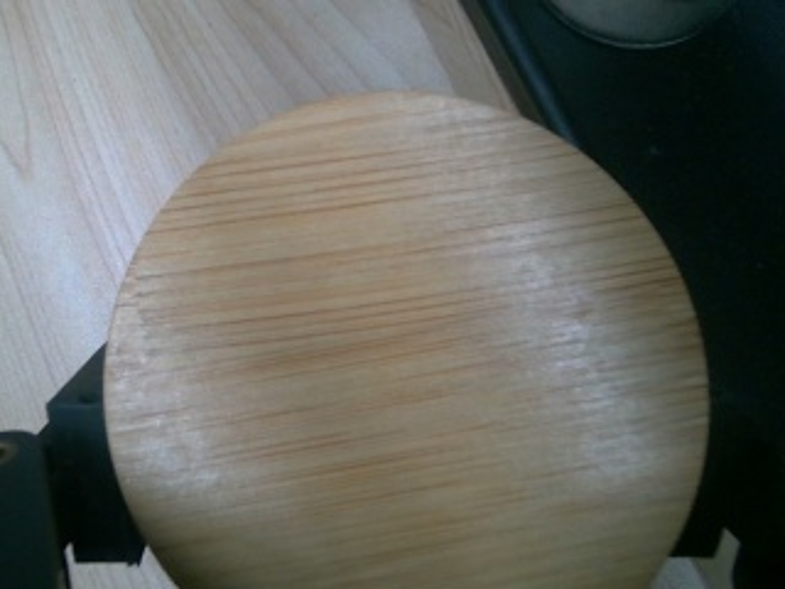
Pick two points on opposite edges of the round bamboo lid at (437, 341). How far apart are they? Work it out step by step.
True span: about 6.2 cm
Edges: (111, 341), (700, 341)
Span in pixels = 700 - 111 = 589 px
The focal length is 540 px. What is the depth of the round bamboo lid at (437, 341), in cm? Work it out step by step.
Distance = focal length * true span / span in pixels = 540 * 6.2 / 589 = 5.7 cm
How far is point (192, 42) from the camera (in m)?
0.162
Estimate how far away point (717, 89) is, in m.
0.144
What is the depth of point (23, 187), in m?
0.154
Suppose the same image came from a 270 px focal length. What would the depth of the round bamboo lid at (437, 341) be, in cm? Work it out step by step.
Distance = focal length * true span / span in pixels = 270 * 6.2 / 589 = 2.8 cm
